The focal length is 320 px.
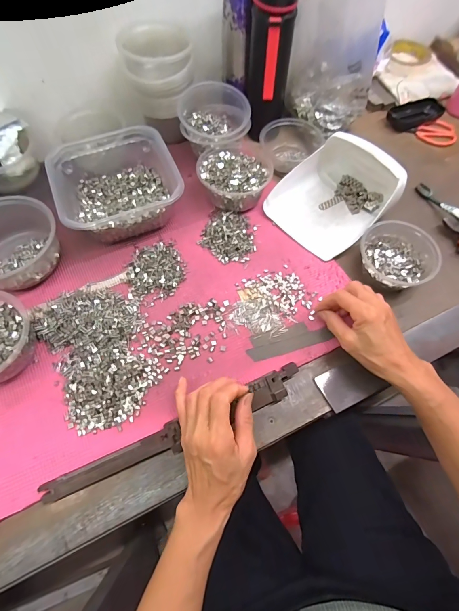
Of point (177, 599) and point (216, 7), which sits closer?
point (177, 599)

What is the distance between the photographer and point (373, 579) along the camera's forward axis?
41.4 cm

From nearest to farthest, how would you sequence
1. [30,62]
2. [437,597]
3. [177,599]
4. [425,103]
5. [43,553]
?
[177,599] < [43,553] < [437,597] < [30,62] < [425,103]

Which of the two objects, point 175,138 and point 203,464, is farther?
point 175,138

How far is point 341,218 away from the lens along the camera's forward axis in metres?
0.532

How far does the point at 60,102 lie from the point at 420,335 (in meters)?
0.680

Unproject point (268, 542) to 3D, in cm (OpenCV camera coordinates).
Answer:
(6.2, 37.2, 50.9)

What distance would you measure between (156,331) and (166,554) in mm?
242

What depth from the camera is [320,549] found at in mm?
470

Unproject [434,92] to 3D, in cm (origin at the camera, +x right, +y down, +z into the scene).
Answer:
(42.3, -44.1, 67.1)

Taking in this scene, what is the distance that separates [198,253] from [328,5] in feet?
1.321

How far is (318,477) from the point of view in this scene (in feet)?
1.657

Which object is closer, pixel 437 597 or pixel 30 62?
pixel 437 597

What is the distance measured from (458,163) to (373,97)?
221mm

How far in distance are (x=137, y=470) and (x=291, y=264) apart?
1.115ft

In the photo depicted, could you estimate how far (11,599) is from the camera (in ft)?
2.524

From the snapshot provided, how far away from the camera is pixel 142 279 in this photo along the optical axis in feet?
1.517

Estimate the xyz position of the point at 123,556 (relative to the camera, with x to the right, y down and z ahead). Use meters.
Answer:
(-0.266, 0.630, 0.814)

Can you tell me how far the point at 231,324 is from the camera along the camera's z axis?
441 millimetres

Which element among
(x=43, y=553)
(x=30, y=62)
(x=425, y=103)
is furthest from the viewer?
(x=425, y=103)

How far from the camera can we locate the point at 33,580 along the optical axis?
80.8cm

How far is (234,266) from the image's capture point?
0.484 metres

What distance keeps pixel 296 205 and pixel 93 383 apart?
1.337 feet
